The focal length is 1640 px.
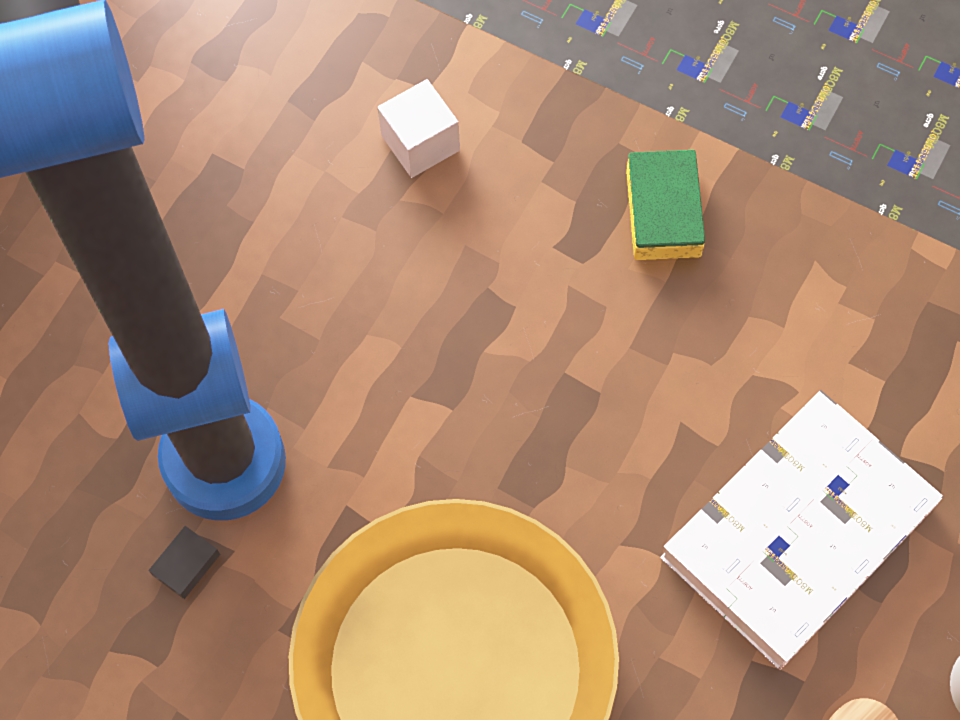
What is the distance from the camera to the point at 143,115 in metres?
1.420

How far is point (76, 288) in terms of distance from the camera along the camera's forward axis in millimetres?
1359

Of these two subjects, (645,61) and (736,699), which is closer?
(736,699)

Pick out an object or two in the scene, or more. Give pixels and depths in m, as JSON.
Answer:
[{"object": "cube", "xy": [419, 128], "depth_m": 1.354}, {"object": "sponge", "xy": [665, 205], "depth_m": 1.345}]

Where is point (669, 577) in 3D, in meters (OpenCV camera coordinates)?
(0.145, 0.167, 1.258)

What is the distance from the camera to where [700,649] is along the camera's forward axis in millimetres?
1237

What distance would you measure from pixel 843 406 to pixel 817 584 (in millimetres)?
161

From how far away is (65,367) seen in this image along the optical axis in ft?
4.372

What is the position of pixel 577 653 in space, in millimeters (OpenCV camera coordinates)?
(73, 220, 1233)

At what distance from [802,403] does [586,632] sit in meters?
0.259

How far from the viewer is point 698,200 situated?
134.6cm

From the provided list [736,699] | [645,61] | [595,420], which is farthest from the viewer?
[645,61]

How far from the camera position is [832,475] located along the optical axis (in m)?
1.253

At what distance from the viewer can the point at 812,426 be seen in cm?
126.8

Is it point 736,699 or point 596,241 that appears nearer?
point 736,699

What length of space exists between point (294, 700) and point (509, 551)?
0.652 ft

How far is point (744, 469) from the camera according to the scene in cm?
125.6

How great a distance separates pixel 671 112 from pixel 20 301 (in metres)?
1.356
